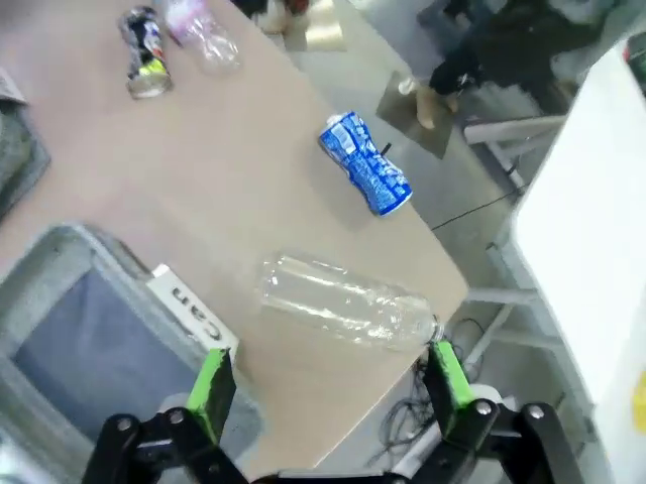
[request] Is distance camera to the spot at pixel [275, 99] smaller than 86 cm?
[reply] Yes.
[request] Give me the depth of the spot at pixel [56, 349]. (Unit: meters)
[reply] About 0.311 m.
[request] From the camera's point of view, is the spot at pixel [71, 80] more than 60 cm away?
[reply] No.
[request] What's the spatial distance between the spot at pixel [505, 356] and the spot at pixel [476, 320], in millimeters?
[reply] Just about 306 mm.
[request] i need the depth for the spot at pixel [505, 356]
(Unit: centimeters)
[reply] Roughly 169.4 cm.
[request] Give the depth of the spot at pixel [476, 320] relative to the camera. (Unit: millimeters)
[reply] About 1644 mm.
